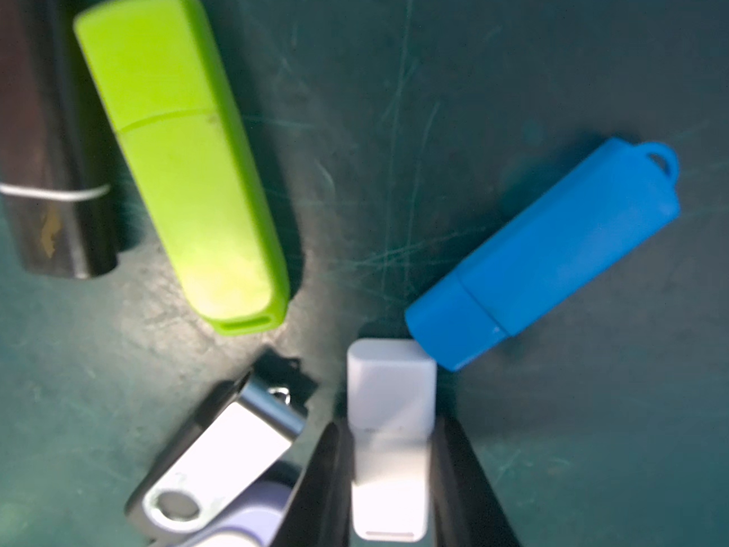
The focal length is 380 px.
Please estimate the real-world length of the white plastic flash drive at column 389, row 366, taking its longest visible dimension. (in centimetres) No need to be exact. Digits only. 5
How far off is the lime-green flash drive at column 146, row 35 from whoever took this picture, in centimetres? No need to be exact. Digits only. 6
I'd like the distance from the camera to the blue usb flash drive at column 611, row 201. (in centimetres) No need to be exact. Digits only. 7
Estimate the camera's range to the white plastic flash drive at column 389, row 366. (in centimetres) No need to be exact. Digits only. 8
